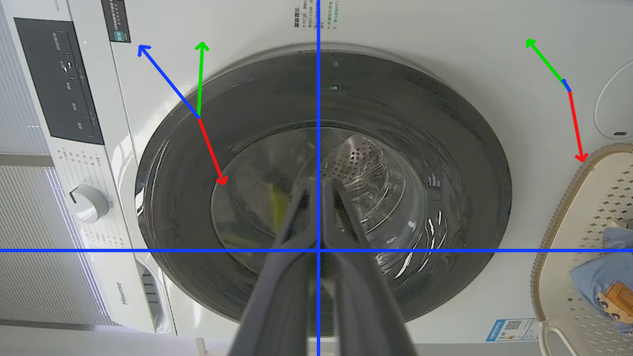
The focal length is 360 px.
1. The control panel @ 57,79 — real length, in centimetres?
My estimate is 14.6 centimeters.
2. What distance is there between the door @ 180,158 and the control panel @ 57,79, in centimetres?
About 17.1 centimeters.
